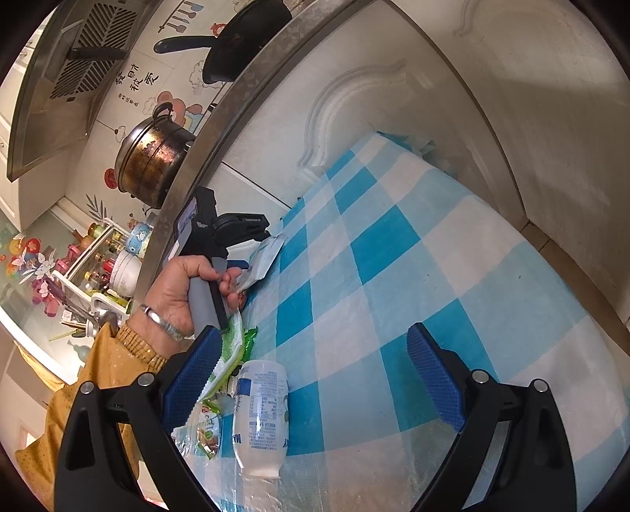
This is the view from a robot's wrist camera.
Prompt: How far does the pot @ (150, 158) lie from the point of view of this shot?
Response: 48 cm

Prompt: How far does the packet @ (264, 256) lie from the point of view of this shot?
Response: 38 cm

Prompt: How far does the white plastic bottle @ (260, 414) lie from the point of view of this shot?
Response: 14 cm

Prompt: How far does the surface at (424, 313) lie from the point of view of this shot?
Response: 13 cm

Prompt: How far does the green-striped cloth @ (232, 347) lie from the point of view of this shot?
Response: 24 cm

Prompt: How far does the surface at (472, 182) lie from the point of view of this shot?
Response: 42 cm

